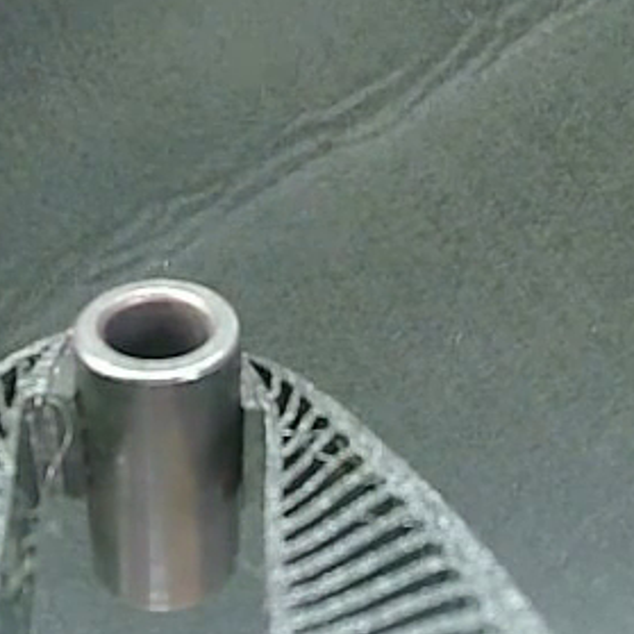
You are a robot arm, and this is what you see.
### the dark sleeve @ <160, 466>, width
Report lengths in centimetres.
2

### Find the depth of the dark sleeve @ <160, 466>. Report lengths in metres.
0.12

